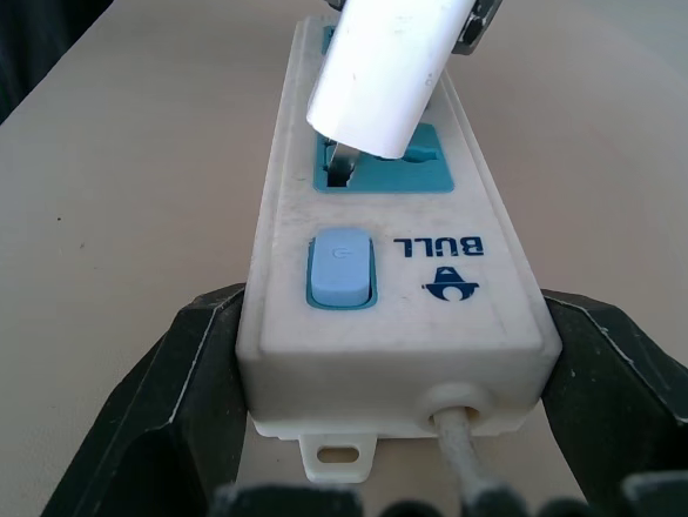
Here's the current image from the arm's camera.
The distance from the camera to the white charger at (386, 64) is 3.1 inches.
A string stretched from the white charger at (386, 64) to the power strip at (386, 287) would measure 1.5 inches.
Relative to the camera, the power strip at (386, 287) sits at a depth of 3.3 inches.
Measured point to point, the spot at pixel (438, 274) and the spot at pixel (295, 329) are 1.1 inches apart.
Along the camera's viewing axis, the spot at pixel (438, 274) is 3.4 inches out.
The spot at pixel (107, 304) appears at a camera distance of 5.1 inches.
